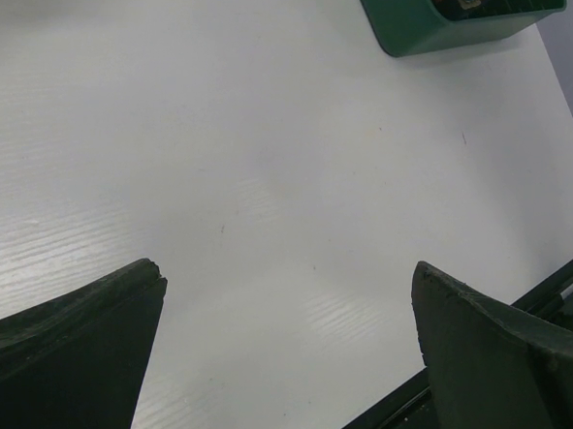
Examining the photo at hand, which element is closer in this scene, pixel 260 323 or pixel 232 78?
pixel 260 323

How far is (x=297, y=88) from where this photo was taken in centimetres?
41.0

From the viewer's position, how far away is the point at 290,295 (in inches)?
14.10

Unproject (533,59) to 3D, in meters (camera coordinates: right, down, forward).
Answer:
(0.395, -0.247, 0.657)

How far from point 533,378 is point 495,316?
0.079 feet

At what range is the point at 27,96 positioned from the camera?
29.4cm

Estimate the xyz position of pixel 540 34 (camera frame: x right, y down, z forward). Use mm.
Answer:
(436, -309, 707)

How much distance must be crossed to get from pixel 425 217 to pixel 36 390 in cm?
42.9

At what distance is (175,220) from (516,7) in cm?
57.8

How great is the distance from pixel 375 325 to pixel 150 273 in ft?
0.984

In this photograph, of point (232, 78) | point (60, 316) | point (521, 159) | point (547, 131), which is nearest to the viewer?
point (60, 316)

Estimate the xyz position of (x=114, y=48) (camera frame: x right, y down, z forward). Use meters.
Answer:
(-0.134, -0.129, 0.332)

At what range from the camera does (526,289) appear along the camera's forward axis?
522 mm

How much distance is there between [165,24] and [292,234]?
208 mm

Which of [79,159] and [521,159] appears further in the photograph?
[521,159]

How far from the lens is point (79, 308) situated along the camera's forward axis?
0.098m

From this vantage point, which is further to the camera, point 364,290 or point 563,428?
point 364,290

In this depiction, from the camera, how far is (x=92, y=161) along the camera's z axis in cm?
30.6

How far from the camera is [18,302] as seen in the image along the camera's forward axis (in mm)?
266

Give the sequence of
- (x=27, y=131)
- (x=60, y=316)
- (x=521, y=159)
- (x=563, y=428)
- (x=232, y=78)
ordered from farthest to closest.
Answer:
(x=521, y=159) > (x=232, y=78) > (x=27, y=131) > (x=60, y=316) > (x=563, y=428)

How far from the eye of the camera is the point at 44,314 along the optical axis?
0.311 feet

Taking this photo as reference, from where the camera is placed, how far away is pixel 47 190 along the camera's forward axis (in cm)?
28.8

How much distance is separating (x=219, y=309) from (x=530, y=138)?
52.5cm
